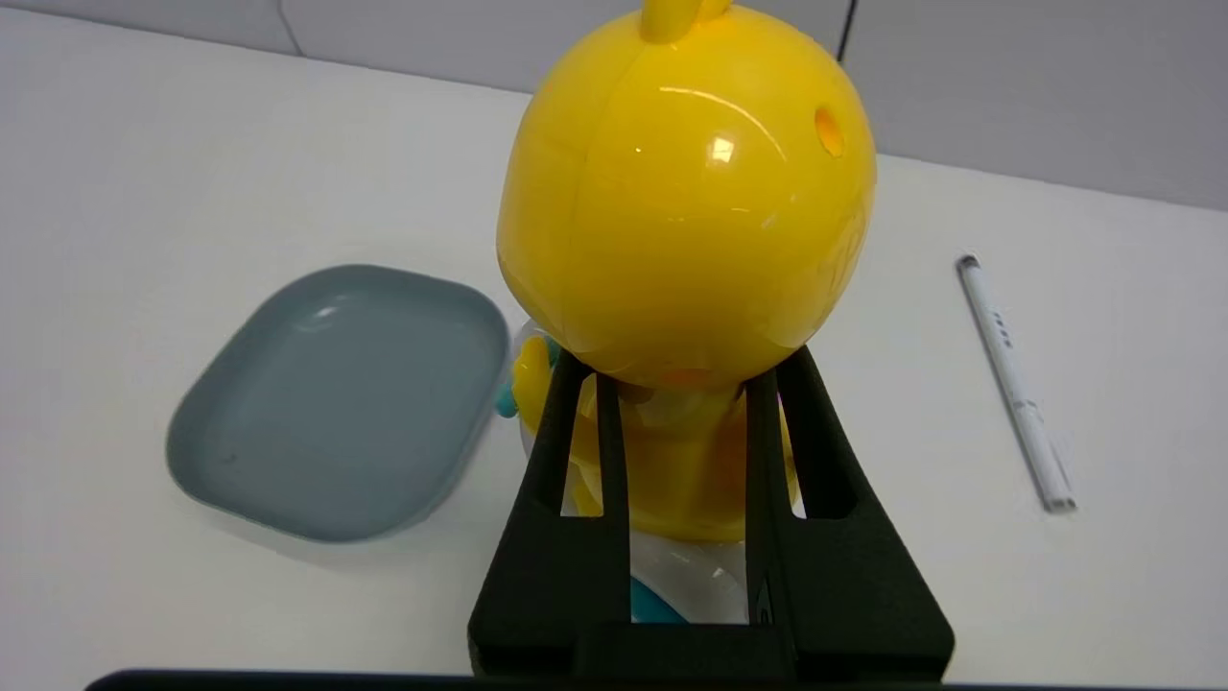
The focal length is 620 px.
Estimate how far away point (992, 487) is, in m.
0.264
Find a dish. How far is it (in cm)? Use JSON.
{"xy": [337, 401], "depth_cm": 29.7}
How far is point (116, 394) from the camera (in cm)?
30.7
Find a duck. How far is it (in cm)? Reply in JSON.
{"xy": [685, 191], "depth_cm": 7.7}
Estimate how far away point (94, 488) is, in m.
0.278
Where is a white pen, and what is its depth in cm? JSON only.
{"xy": [1015, 383], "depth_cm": 28.9}
